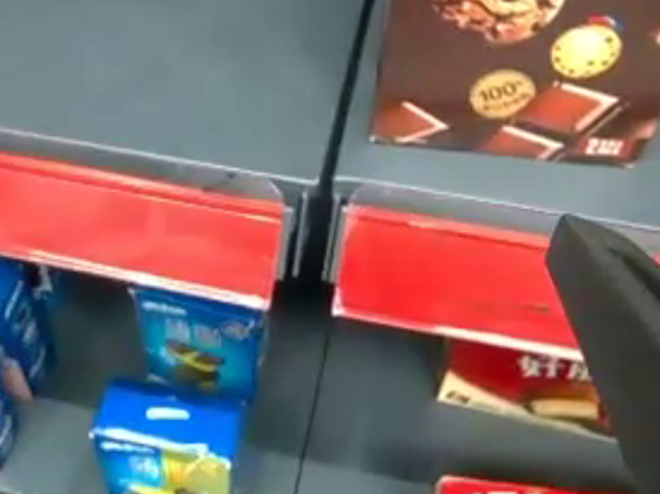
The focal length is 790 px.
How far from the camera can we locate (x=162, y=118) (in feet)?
0.868

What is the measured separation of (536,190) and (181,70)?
128mm

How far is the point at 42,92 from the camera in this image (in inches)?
10.57

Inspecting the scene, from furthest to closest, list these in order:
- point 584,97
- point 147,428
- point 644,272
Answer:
point 147,428, point 584,97, point 644,272

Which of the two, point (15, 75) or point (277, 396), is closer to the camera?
point (15, 75)

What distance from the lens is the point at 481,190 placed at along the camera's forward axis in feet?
0.849

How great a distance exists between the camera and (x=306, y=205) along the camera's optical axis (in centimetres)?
25.3

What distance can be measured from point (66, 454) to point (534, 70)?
1.490 ft

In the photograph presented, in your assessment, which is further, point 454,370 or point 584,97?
point 454,370

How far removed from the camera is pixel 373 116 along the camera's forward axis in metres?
0.259

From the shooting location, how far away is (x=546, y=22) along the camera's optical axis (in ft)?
0.750

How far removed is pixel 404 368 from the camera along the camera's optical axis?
663 millimetres

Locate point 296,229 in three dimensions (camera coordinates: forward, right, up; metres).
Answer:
(0.255, -0.012, 0.006)

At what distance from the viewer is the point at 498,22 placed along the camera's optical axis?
0.749ft

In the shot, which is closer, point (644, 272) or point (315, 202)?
point (644, 272)

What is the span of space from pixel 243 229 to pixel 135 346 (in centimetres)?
40.3

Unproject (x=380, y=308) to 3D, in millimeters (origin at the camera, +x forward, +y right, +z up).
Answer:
(262, 15, -20)

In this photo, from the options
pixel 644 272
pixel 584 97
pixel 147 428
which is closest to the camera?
pixel 644 272

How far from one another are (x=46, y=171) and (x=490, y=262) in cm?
14.4

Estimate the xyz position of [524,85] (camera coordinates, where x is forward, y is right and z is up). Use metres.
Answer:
(0.246, 0.056, 0.048)

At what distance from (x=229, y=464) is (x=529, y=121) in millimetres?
304

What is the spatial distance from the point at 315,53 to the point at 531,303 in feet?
0.387

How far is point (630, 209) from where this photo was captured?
0.263 m
